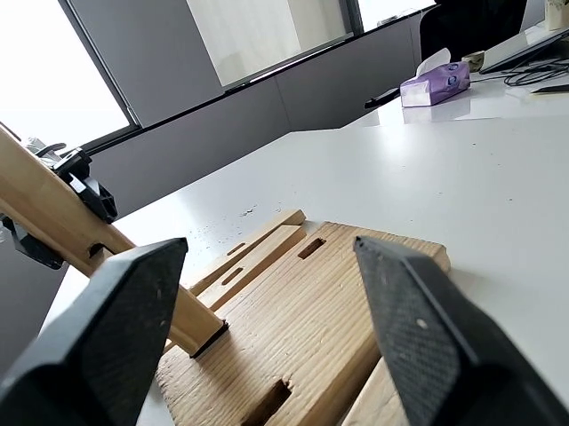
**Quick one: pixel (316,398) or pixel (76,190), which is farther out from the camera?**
pixel (76,190)

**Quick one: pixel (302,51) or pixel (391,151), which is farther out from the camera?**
pixel (302,51)

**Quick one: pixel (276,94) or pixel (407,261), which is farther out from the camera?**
pixel (276,94)

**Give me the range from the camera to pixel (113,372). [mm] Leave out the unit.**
64

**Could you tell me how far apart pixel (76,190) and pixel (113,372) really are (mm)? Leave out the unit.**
171

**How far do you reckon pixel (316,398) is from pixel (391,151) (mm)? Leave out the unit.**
451

